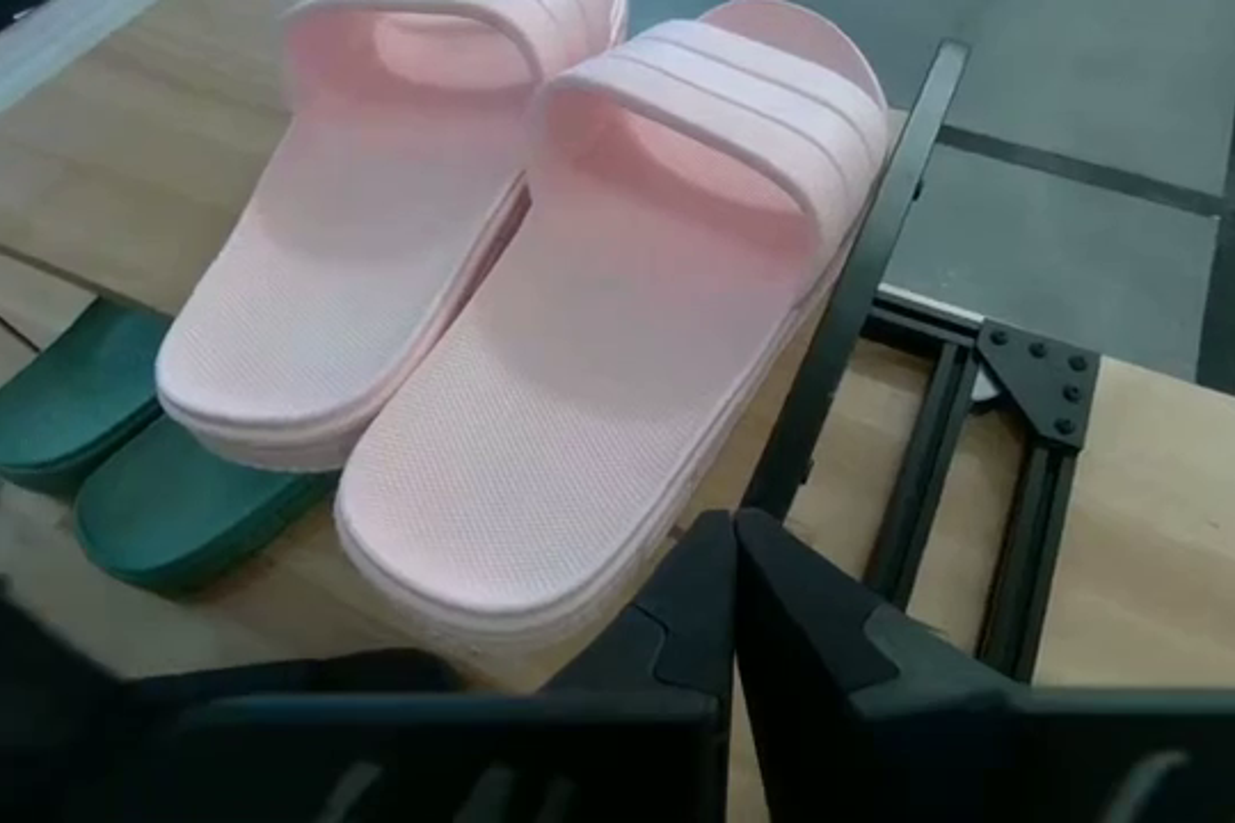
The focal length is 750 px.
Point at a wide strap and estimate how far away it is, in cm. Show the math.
Pixel: (707, 81)
Edges: (616, 51), (870, 188)
Apparent span = sqrt((870 - 616)**2 + (188 - 51)**2) = 289 px
Real span ~ 8.4 cm
Depth = focal length * real span / apparent span = 750 * 8.4 / 289 = 21.8 cm
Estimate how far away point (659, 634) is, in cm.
6.8
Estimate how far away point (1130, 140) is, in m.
1.614
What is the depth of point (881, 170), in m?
0.231
